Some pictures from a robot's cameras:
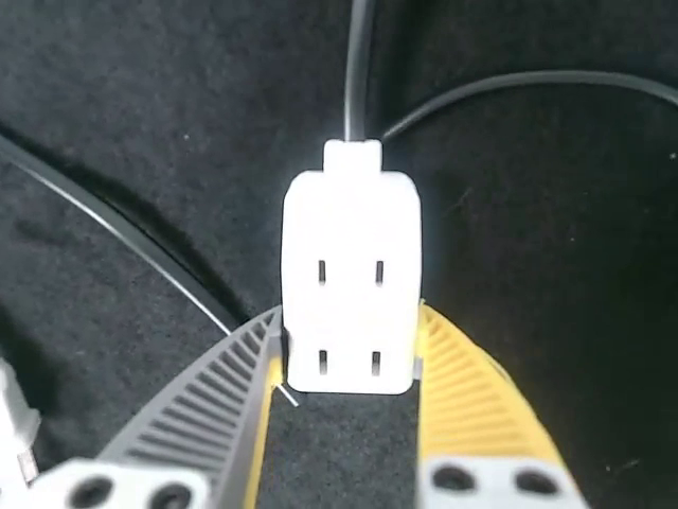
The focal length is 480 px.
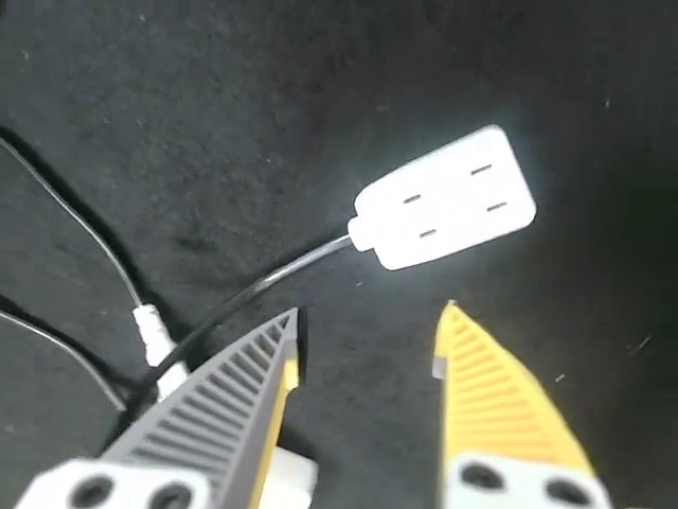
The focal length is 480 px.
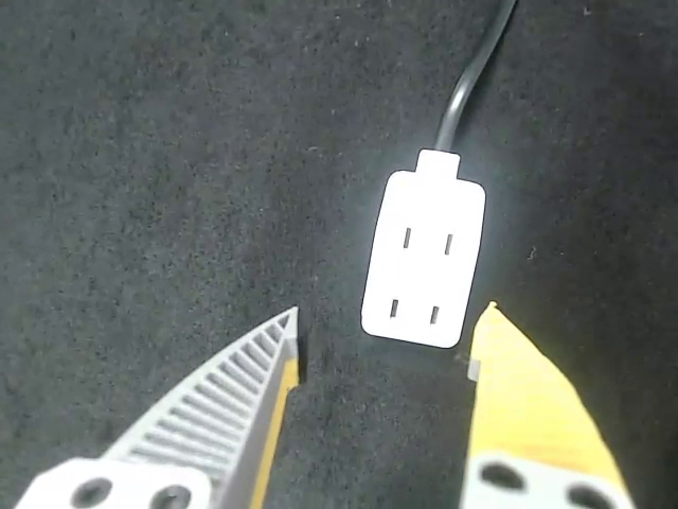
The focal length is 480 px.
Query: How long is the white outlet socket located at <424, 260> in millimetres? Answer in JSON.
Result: {"value_mm": 56}
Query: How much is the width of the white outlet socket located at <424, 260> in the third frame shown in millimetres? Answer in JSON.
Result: {"value_mm": 29}
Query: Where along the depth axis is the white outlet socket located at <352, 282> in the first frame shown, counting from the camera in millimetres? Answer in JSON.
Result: {"value_mm": 98}
